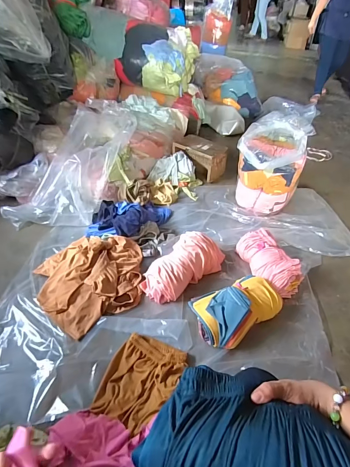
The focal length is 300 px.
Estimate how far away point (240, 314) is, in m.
1.107
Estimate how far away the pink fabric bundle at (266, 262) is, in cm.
136.9
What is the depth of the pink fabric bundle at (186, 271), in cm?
131.0
